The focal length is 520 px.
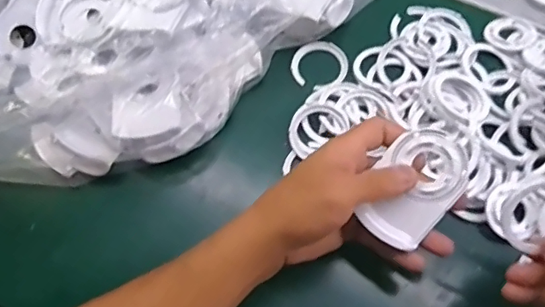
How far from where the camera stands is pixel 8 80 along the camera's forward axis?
488 mm

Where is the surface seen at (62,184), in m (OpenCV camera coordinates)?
(-0.181, 0.027, 0.451)

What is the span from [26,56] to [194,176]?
0.632 feet

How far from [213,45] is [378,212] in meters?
0.186

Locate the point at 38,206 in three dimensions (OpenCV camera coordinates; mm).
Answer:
(-200, 45, 446)

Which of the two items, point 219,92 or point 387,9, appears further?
point 387,9

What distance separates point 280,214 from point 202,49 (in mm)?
156

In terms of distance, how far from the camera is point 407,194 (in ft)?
1.198

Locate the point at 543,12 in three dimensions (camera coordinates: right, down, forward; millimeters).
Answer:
(259, -135, 500)

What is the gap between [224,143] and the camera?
1.568 ft

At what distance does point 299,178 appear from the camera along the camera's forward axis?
0.354 metres

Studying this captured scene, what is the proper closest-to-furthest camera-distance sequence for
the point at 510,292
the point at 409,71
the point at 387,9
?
1. the point at 510,292
2. the point at 409,71
3. the point at 387,9

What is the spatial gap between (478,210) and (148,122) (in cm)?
27.2

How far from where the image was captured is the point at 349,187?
0.343m

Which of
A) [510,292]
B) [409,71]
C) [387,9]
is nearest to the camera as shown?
[510,292]

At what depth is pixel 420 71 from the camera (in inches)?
18.48

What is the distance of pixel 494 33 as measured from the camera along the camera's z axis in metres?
0.483

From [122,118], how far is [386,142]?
0.207 metres

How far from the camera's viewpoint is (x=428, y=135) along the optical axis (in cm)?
36.5

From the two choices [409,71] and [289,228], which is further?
[409,71]

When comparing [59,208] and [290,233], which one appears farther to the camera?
[59,208]

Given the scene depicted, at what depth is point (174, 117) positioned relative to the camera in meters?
0.423

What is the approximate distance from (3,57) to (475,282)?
46.8cm
